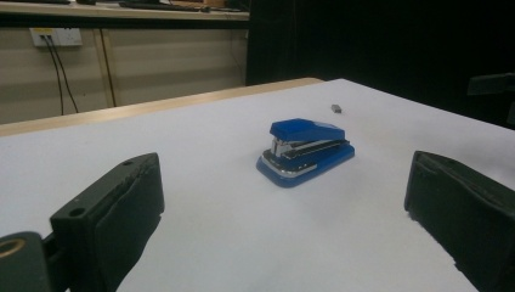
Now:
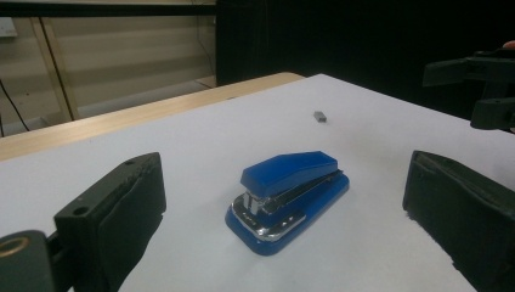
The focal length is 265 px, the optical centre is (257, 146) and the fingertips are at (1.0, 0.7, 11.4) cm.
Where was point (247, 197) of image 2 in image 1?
[273, 145]
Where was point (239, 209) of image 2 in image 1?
[267, 156]
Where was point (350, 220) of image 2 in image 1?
[352, 175]
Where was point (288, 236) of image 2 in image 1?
[302, 177]
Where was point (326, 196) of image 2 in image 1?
[334, 156]
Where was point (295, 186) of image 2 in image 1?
[311, 144]
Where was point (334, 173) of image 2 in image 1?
[342, 141]
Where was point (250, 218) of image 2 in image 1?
[275, 162]
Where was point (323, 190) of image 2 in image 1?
[333, 153]
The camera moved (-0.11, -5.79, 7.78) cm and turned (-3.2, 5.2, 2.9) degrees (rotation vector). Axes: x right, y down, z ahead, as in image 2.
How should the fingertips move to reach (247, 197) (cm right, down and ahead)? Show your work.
Match in image 1: (273, 145)
Lens distortion: small
Without the rotation = (273, 145) rotated by (3.2, -5.2, -2.9) degrees = (248, 130)
Shift in y = 130 - 197 = -67 px
Pixels from centre = 130 - 146 = -16 px
Depth = (focal length × move down - pixels from centre × move ahead) / shift = (265 × (-5.79) - (-16) × 7.78) / (-67) = (-1534.35 - (-124.48)) / (-67) = -1409.87 / (-67) = 21.0 cm
Right of the camera = (x - centre x) × depth / focal length = (247 - 257) × 21.0 / 265 = -0.8 cm
Down from the camera = (y - centre y) × depth / focal length = (197 - 146) × 21.0 / 265 = 4.0 cm
From the fingertips = (right, down, depth) - fingertips = (-0.8, 4.0, 21.0) - (1.0, 0.7, 11.4) = (-1.8, 3.3, 9.6) cm
Is that point where the fingertips would close? no
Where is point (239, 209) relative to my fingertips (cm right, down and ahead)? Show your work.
Match in image 1: (267, 156)
Lens distortion: small
Without the rotation = (267, 156) rotated by (3.2, -5.2, -2.9) degrees = (243, 141)
Shift in y = 141 - 209 = -68 px
Pixels from centre = 141 - 146 = -5 px
Depth = (focal length × move down - pixels from centre × move ahead) / shift = (265 × (-5.79) - (-5) × 7.78) / (-68) = (-1534.35 - (-38.9)) / (-68) = -1495.45 / (-68) = 22.0 cm
Right of the camera = (x - centre x) × depth / focal length = (239 - 257) × 22.0 / 265 = -1.5 cm
Down from the camera = (y - centre y) × depth / focal length = (209 - 146) × 22.0 / 265 = 5.2 cm
From the fingertips = (right, down, depth) - fingertips = (-1.5, 5.2, 22.0) - (1.0, 0.7, 11.4) = (-2.5, 4.5, 10.6) cm
Is that point where the fingertips would close? no
